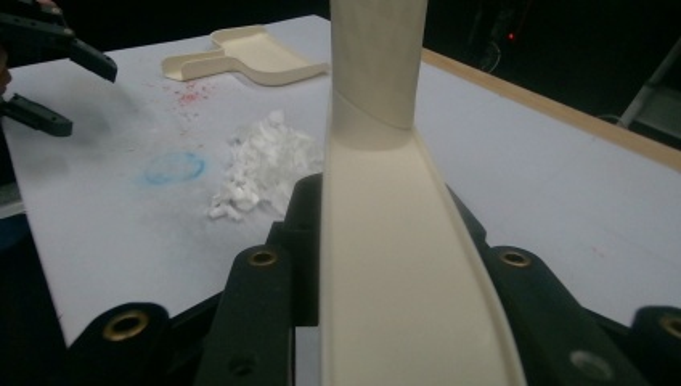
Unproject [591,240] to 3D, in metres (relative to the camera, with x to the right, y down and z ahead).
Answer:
(0.196, 0.037, 0.270)

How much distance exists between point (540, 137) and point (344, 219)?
376 millimetres

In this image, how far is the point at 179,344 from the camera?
0.065 meters

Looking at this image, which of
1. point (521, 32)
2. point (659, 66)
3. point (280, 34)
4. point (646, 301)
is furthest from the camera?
point (521, 32)

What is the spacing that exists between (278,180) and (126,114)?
198 millimetres

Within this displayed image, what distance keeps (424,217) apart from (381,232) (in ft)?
0.037

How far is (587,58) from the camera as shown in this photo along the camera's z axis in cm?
144.4

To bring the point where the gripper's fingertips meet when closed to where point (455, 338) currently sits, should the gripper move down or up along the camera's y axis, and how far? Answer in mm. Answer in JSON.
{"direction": "down", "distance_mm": 18}

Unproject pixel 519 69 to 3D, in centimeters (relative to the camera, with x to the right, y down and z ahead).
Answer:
(89.3, -60.9, 172.5)

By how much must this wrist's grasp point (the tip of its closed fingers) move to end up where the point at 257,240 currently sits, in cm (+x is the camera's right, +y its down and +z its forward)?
(-6.7, 2.7, 13.4)

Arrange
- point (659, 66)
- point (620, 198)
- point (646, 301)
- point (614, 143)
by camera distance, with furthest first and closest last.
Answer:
1. point (659, 66)
2. point (614, 143)
3. point (620, 198)
4. point (646, 301)

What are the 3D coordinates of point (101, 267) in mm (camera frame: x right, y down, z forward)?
(-154, 48, 224)

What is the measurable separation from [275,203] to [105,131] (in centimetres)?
20.1

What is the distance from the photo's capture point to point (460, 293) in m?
0.065

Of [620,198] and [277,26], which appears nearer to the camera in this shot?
[620,198]

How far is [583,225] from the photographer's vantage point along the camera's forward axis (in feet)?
0.923

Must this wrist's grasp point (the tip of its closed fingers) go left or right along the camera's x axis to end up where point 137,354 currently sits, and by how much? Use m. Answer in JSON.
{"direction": "left", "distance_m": 0.040}

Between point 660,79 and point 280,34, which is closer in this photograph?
point 280,34

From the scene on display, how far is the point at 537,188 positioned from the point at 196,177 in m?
0.300

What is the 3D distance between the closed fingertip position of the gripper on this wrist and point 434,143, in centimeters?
26.5

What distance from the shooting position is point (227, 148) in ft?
1.073

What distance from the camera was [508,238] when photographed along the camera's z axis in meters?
0.266

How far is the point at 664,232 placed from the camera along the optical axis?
11.11 inches

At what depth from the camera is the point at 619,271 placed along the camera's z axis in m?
0.249

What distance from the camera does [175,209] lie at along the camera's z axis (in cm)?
26.5

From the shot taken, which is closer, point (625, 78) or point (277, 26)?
point (277, 26)

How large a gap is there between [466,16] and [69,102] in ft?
5.288
